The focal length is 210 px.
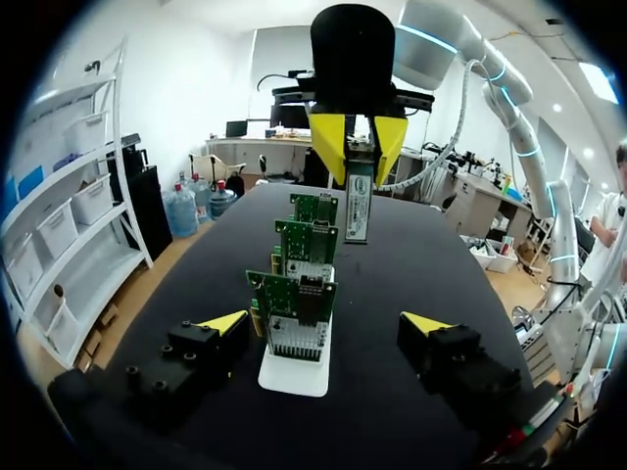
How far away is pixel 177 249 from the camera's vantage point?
4.749 ft

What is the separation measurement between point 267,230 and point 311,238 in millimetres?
278

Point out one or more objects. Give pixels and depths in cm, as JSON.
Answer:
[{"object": "slim silver optical module", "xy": [358, 201], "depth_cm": 15.2}]

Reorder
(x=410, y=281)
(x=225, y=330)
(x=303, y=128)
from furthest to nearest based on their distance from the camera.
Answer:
(x=303, y=128)
(x=410, y=281)
(x=225, y=330)

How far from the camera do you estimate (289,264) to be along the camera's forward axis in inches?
8.82

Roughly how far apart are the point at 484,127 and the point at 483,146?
12.36 inches

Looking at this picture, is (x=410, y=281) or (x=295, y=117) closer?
(x=410, y=281)

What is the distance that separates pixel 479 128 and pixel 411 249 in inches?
127.47

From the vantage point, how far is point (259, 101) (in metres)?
2.456

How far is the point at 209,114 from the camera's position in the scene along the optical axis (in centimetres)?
207.7

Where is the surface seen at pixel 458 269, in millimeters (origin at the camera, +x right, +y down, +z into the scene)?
(317, 71, 404)

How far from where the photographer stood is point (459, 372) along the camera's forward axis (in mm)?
50

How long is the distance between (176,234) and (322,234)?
194.4cm

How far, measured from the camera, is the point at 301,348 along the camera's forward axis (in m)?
0.178

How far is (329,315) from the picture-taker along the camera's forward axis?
156mm

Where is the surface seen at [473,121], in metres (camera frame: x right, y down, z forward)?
(2.265, -1.774, 2.103)

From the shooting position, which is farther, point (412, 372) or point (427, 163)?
point (427, 163)

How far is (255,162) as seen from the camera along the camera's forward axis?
3.017m
